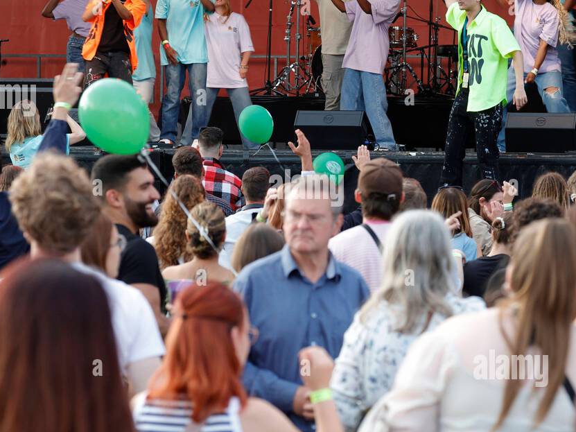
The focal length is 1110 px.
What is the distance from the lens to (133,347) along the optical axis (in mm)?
3012

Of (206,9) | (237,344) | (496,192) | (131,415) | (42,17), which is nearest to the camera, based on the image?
(131,415)

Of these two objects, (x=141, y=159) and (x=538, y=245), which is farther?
(x=141, y=159)

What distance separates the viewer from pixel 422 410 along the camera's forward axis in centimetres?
253

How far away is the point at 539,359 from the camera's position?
2.51 m

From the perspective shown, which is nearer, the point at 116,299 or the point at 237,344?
the point at 237,344

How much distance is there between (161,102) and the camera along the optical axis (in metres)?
11.0

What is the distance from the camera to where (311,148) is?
1014 cm

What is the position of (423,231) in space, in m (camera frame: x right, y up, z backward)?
(0.37, -0.04, -3.03)

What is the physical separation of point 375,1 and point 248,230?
6.36 m

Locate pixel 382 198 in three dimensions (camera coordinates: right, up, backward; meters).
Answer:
(0.37, 0.07, -4.34)

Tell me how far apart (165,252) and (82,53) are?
598 cm

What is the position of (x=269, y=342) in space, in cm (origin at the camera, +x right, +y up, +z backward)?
(-6, -39, -346)

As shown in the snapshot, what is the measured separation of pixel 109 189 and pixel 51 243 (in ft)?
3.90

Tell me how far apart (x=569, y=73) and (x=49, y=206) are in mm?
8221

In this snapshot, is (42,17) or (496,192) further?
(42,17)

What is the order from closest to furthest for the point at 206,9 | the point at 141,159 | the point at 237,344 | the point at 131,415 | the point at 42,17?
the point at 131,415, the point at 237,344, the point at 141,159, the point at 206,9, the point at 42,17

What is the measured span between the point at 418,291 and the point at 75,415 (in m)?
1.36

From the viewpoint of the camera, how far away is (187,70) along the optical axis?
444 inches

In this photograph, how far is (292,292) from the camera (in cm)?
354

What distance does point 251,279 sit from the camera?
141 inches

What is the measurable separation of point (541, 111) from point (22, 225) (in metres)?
8.48

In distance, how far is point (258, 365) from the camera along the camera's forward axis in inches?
137
